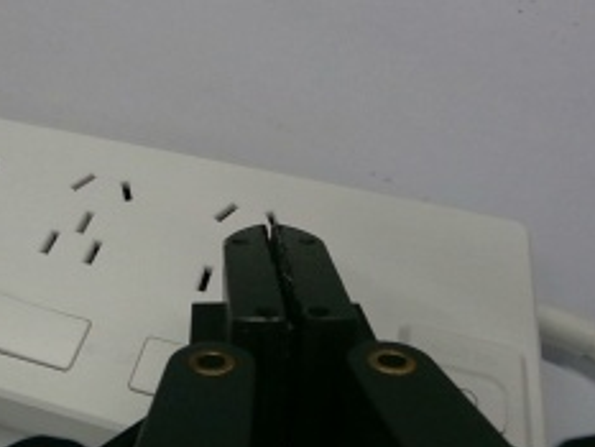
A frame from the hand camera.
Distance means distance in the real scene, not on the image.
Going straight from the spot at (208, 335) to the spot at (435, 404) covers 35 millimetres.
The camera sees the spot at (386, 238) at a depth of 157 millimetres.
The distance from the spot at (236, 37) to the spot at (512, 397) is 191 millimetres.
A straight line from the spot at (325, 177) to the spot at (164, 210) would be 69 millimetres long.
The spot at (236, 37) sits 254 millimetres from the camera.
